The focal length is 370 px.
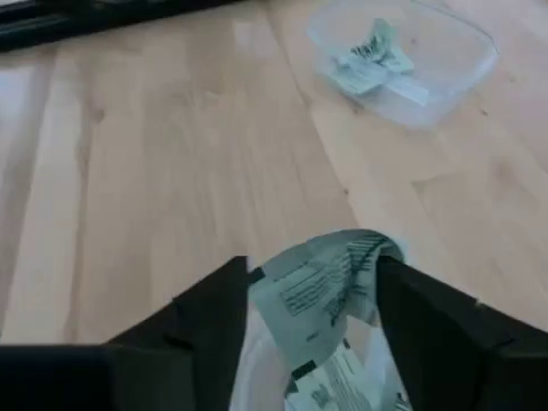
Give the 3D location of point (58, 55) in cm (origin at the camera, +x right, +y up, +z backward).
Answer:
(-23.8, 16.6, -40.5)

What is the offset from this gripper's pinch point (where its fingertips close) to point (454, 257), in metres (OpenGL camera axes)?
(0.102, -0.013, -0.119)

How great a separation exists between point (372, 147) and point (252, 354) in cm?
17.5

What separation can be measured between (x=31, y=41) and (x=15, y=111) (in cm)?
11.9

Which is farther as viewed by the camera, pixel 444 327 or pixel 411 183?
pixel 411 183

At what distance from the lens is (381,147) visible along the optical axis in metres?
0.285

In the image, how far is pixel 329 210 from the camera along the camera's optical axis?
25.6cm

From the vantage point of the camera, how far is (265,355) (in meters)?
0.205

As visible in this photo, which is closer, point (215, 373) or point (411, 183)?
point (215, 373)

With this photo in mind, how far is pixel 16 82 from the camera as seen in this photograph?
1.250 feet

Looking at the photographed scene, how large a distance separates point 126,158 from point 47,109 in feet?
0.388

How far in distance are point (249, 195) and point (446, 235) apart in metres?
0.136

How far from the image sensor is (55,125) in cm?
33.5

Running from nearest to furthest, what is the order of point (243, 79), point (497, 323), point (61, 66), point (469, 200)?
point (497, 323)
point (469, 200)
point (243, 79)
point (61, 66)

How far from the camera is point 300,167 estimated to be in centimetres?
28.1

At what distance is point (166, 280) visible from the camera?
23.6 centimetres

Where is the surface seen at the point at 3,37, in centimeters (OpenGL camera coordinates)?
(-30.0, 18.7, -40.8)

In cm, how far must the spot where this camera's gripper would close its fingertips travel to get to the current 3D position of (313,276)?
2.5

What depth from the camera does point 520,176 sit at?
0.848ft

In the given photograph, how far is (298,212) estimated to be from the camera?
258 millimetres

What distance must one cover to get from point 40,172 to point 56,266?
96mm

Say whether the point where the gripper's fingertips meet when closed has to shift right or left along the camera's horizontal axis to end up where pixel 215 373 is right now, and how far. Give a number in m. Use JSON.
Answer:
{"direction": "left", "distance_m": 0.022}

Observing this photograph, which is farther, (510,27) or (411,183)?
(510,27)

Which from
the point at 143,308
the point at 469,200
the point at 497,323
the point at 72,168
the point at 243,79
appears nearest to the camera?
the point at 497,323

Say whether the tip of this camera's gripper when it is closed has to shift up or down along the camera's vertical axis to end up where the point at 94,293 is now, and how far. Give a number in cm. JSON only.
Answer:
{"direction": "down", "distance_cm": 3.7}

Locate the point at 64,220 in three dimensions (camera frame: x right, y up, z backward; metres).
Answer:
(-0.154, -0.011, -0.271)

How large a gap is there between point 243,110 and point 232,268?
0.251 metres
